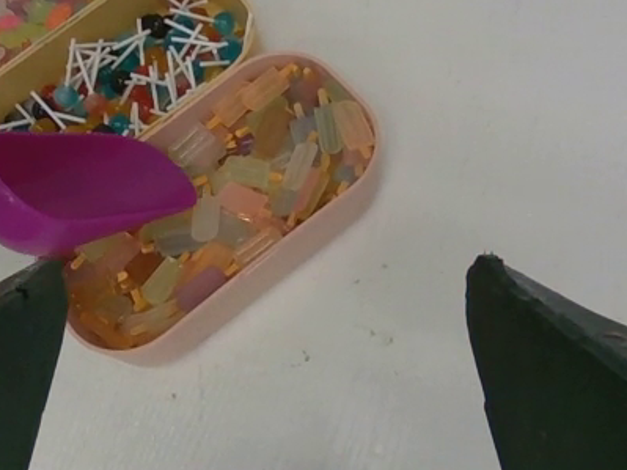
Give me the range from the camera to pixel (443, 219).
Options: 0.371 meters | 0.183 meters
0.371 meters
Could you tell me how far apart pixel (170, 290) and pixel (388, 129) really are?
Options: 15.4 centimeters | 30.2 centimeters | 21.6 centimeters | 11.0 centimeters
15.4 centimeters
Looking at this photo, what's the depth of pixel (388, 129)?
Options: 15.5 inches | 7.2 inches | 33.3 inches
15.5 inches
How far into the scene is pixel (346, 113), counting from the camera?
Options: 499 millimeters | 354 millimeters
354 millimeters
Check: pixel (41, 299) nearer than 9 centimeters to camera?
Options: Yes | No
No
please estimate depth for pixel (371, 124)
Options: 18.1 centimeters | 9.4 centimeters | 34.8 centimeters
34.8 centimeters
